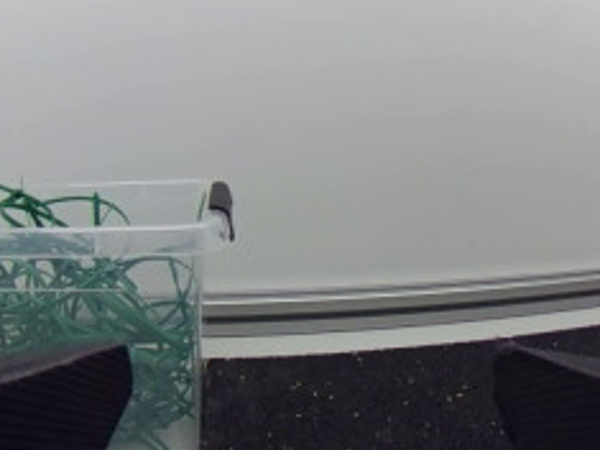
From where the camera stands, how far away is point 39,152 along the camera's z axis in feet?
1.913

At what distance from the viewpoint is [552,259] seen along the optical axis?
2.254 feet

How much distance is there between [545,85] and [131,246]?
538 mm

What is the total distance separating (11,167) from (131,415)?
0.364m

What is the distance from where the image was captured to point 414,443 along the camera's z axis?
37.9cm

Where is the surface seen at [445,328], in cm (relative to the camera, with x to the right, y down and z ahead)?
(15.8, 11.3, 61.1)

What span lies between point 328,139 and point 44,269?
377 mm

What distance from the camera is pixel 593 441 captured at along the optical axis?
7.3 cm

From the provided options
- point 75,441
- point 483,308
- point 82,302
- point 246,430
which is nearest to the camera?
point 75,441

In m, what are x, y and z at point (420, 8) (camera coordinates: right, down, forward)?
(0.132, -0.238, 0.600)

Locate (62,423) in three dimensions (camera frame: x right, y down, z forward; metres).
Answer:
(-0.036, 0.030, 0.079)

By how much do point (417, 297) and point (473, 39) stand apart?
29.9 cm

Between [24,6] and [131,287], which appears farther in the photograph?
[24,6]

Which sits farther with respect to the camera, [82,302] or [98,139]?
[98,139]

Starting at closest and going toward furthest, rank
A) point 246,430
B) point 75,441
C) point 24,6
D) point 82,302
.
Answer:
point 75,441
point 82,302
point 246,430
point 24,6

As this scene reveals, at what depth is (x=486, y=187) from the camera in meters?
0.655

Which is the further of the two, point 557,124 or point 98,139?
point 557,124

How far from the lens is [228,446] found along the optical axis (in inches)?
15.00

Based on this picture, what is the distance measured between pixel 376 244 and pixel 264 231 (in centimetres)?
12.8

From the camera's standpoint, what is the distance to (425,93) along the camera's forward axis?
0.622m

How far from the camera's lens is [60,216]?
1.512 feet

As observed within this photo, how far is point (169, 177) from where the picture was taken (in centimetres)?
60.8

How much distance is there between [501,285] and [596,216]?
6.86 inches
